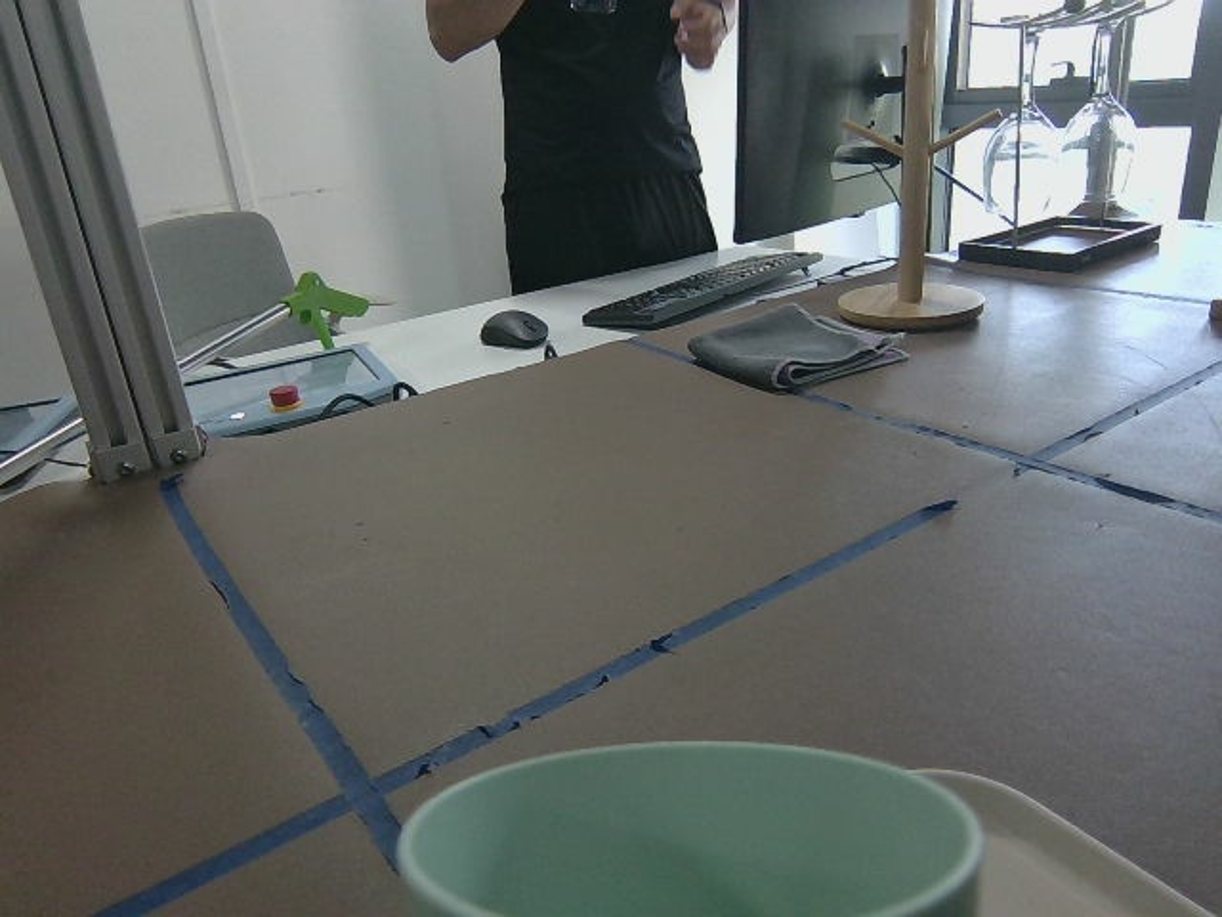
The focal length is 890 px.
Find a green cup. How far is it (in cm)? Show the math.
Pixel: (676, 830)
Opposite edges: (403, 830), (978, 830)
Apparent span = 978 - 403 = 575 px
Real span ≈ 12.1 cm
Distance = focal length * real span / apparent span = 890 * 12.1 / 575 = 18.7 cm
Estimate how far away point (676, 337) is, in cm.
81.2
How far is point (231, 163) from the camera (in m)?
2.409
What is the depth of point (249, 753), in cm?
32.7
